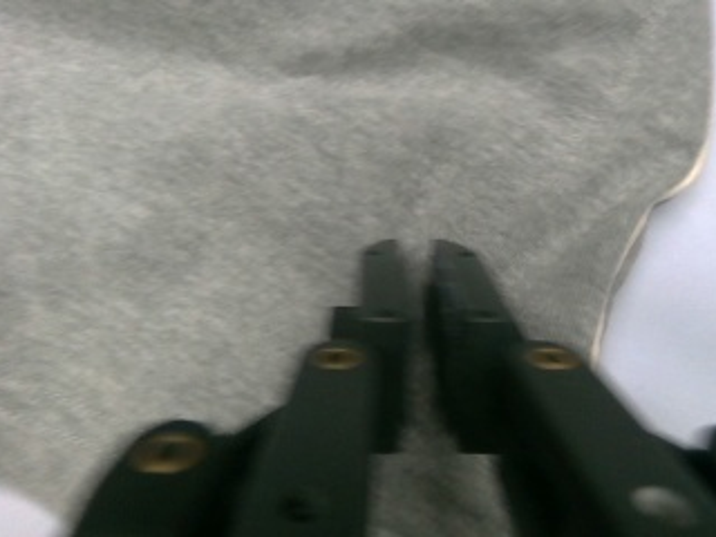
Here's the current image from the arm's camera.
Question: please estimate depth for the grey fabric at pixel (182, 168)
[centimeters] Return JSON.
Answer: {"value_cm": 10.8}

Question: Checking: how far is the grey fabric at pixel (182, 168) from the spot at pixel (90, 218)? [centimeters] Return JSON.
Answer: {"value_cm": 2.1}

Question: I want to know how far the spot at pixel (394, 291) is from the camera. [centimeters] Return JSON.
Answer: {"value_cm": 8.3}

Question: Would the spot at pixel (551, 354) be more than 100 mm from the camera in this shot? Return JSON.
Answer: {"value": false}

